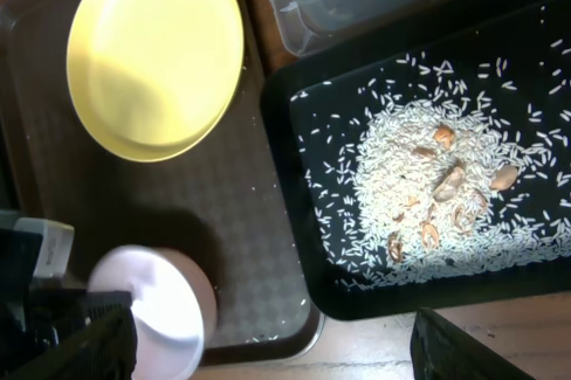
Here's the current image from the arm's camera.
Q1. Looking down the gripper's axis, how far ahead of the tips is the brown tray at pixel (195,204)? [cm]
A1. About 24.0 centimeters, forward only.

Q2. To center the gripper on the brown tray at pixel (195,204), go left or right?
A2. The brown tray at pixel (195,204)? left.

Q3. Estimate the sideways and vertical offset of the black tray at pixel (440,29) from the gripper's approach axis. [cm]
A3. Move 11.8 centimeters right and 7.1 centimeters up.

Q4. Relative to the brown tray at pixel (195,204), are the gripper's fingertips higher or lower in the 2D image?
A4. In the 2D image, the gripper's fingertips appear lower than the brown tray at pixel (195,204).

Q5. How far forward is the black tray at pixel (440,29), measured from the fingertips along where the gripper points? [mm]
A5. Close to 217 millimeters.

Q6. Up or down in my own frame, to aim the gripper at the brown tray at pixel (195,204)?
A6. Go down.

